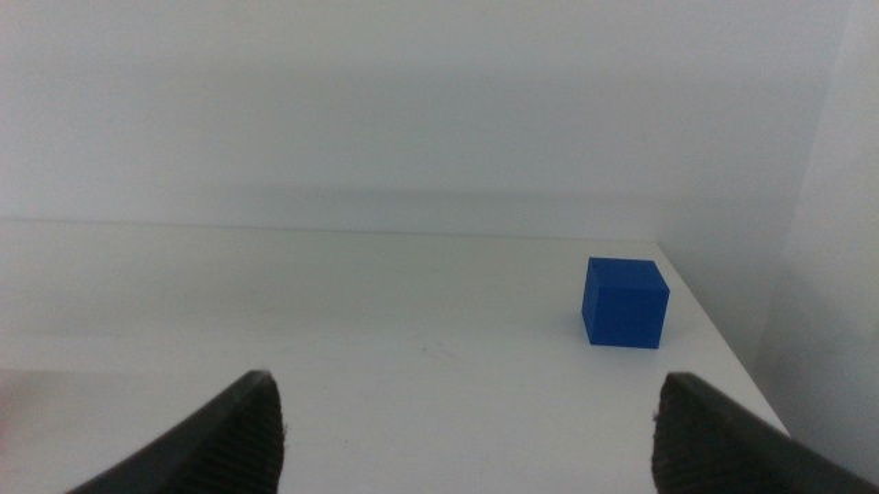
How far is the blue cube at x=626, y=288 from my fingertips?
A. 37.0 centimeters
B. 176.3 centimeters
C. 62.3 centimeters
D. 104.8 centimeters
A. 37.0 centimeters
